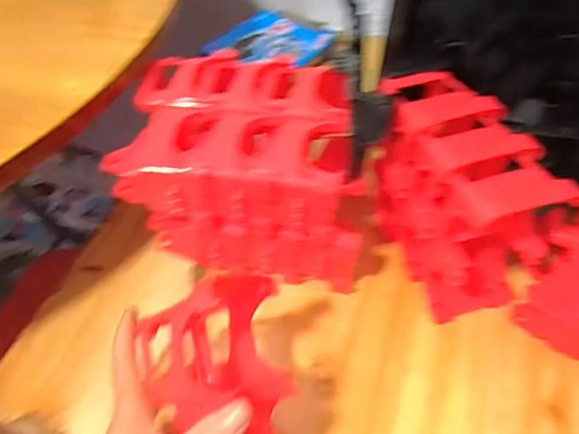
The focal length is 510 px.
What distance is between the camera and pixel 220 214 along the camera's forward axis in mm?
415

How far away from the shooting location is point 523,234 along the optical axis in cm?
42.3

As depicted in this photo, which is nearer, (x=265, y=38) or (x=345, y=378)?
(x=345, y=378)

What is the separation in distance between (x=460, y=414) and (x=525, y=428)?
5.0 centimetres

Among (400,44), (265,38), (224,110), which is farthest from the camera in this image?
(265,38)

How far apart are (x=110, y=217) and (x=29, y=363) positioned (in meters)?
0.170

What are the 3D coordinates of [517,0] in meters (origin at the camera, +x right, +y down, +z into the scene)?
(0.224, -0.214, 0.519)

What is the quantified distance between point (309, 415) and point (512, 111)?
1.200 ft

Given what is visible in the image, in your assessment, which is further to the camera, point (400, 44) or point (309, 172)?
point (400, 44)

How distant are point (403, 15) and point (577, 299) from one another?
296 millimetres

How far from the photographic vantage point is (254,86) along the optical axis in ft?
1.461

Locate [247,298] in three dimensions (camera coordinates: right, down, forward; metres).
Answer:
(-0.031, 0.059, 0.372)

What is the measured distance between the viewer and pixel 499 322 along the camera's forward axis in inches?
18.14

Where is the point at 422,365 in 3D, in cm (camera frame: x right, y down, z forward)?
(11.2, 12.6, 44.0)

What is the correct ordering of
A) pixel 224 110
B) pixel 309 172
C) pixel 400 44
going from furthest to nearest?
pixel 400 44
pixel 224 110
pixel 309 172

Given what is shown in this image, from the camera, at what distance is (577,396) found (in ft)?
1.405

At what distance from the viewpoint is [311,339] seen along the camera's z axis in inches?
17.87

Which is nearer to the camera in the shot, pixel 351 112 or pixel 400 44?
pixel 351 112

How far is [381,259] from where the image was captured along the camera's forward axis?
506mm

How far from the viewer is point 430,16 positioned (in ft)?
1.597

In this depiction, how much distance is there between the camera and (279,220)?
0.414 m

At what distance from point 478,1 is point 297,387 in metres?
0.382

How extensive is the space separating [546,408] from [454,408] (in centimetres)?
7.4
